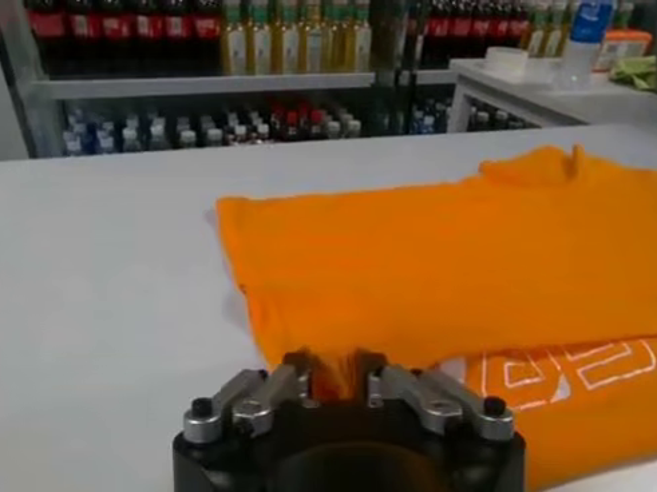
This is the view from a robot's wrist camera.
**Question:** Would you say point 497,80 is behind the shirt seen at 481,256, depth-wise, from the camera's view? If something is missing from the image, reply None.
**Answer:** Yes

